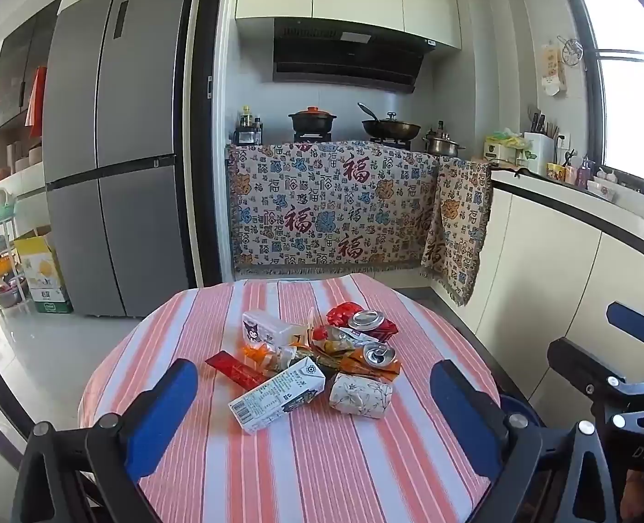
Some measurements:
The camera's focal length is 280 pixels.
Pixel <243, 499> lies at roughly 8 in from the camera.
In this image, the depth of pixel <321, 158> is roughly 44 in.
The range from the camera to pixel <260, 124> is 58 in.
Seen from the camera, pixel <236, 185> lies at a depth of 44 in.
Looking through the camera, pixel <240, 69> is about 54 in away.
